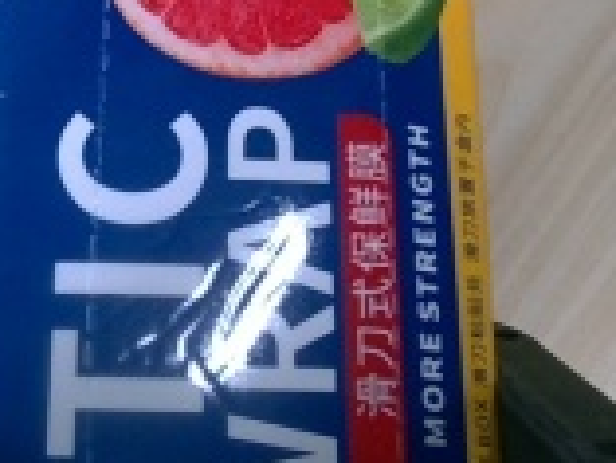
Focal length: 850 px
Tell me how far into the scene the plastic wrap box at (x=221, y=304) sits, measured from the camera. approx. 8.7 centimeters
Tell me how far into the scene the surface at (x=296, y=378) sits, measured from the camera. approx. 8.6 centimeters
Tell me how far into the scene the surface at (x=229, y=64) sits, measured from the camera. approx. 9.6 centimeters
Tell me how far into the scene the surface at (x=551, y=182) sits, measured from the camera. approx. 21.4 centimeters
Tell me how far into the scene the surface at (x=390, y=45) sits, measured from the camera. approx. 10.2 centimeters
Tell me how far into the scene the surface at (x=280, y=429) sits, measured from the camera. approx. 8.3 centimeters
How far apart, point to point, are the plastic wrap box at (x=221, y=304) and the surface at (x=296, y=378)? approx. 1.1 centimeters
Tell me the distance between the surface at (x=390, y=45) and the surface at (x=280, y=429). approx. 4.5 centimeters
